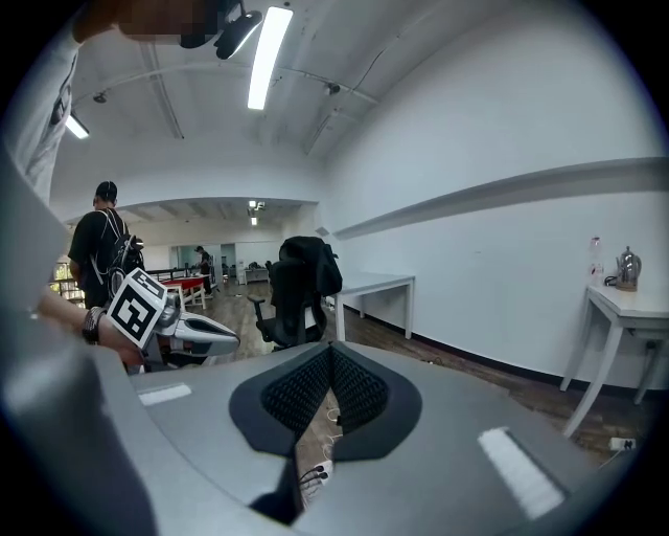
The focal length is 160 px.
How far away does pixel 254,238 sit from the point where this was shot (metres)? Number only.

5.565

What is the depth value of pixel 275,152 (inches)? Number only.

101.0

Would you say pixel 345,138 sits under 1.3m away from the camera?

no

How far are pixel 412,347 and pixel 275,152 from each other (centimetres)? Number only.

381.0

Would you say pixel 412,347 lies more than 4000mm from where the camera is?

no

